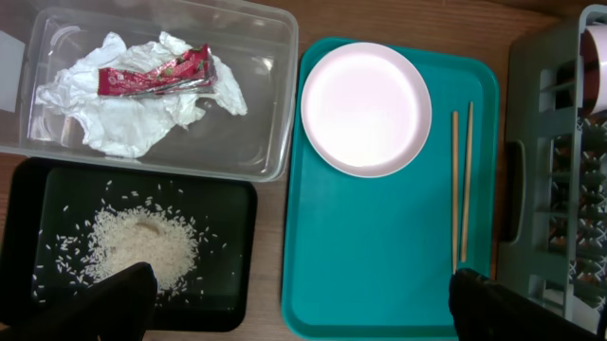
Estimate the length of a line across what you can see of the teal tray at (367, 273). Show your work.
Actual size ≈ 30.4 cm
Opposite edges: (290, 188), (492, 200)
Size in the image = √((492 - 290)² + (200 - 188)²) = 202 px
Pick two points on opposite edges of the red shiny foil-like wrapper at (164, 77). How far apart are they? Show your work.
Actual size ≈ 13.3 cm
Opposite edges: (98, 93), (213, 67)
Size in the image = √((213 - 98)² + (93 - 67)²) = 118 px
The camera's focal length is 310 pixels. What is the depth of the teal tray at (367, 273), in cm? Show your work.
Distance from the camera = focal length · actual size / size in the image = 310 · 30.4 / 202 = 46.7 cm
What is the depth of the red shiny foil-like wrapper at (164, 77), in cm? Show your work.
Distance from the camera = focal length · actual size / size in the image = 310 · 13.3 / 118 = 34.9 cm
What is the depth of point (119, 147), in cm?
37.2
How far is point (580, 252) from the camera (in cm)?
46.8
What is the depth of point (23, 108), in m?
0.359
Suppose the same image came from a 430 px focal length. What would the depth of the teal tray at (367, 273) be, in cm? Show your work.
Distance from the camera = focal length · actual size / size in the image = 430 · 30.4 / 202 = 64.7 cm
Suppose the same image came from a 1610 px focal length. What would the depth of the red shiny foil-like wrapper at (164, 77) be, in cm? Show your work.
Distance from the camera = focal length · actual size / size in the image = 1610 · 13.3 / 118 = 181.5 cm
